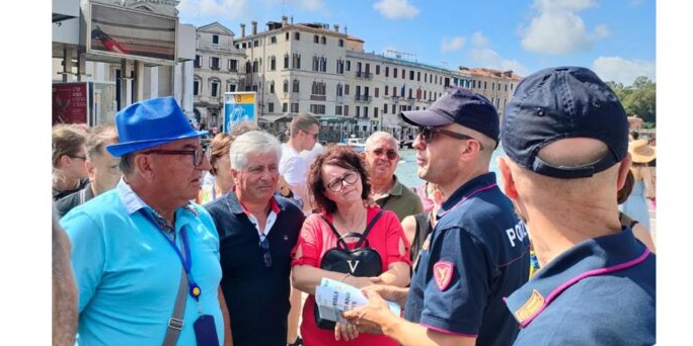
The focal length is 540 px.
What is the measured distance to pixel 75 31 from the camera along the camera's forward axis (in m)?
16.3

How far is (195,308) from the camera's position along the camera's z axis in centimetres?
205

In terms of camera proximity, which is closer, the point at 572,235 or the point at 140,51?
the point at 572,235

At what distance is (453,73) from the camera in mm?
62864

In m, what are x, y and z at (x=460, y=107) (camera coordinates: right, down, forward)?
(0.46, -0.27, 2.18)

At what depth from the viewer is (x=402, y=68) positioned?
69.0m

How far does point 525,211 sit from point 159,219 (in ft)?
4.61

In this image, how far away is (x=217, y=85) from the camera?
2282 inches

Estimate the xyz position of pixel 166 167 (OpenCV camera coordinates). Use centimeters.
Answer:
(-72, -2, 216)

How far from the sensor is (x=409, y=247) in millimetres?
2959

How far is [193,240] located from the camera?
2.18 meters

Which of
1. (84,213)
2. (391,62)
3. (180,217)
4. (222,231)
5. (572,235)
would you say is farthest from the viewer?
(391,62)

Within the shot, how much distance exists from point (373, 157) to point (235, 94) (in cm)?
519

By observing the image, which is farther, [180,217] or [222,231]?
[222,231]

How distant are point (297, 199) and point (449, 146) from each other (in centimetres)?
251

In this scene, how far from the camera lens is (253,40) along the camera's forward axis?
6285cm

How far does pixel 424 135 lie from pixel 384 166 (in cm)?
191

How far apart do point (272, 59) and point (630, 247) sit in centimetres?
6160

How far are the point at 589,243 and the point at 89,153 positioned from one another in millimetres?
2873

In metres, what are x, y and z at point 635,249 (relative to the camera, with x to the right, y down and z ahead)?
(0.60, 0.16, 1.10)

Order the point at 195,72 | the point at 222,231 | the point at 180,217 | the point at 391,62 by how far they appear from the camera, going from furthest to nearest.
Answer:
1. the point at 391,62
2. the point at 195,72
3. the point at 222,231
4. the point at 180,217

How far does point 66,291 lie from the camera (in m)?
1.21

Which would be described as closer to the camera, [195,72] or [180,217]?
[180,217]
